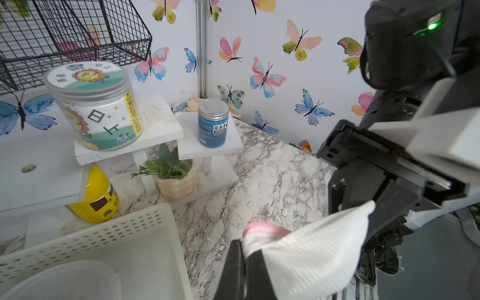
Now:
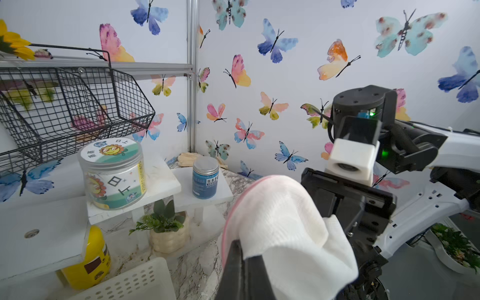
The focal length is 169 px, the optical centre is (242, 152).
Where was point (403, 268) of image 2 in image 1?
[421, 236]
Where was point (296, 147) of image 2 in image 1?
[323, 97]
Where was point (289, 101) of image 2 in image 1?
[323, 34]
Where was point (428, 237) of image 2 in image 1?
[458, 211]
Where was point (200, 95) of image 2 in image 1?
[212, 25]
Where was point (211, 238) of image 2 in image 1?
[219, 188]
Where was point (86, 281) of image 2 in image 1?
[95, 217]
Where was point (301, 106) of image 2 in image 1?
[339, 42]
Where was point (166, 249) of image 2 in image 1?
[173, 195]
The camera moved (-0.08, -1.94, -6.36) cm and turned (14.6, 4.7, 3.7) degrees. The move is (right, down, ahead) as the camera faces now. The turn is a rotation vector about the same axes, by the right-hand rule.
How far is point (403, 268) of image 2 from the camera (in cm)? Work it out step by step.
Match in image 1: (421, 236)
Lens distortion: small, but non-square pixels can throw off triangulation
Depth ~ 55.1 cm
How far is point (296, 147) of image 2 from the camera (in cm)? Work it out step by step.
Match in image 1: (323, 97)
Lens distortion: small
With the camera's turn undone = (323, 97) rotated by (-14.6, -4.7, -3.7) degrees = (301, 139)
Shift in y = 139 - 147 = -8 px, too small to triangulate
Depth ~ 70.8 cm
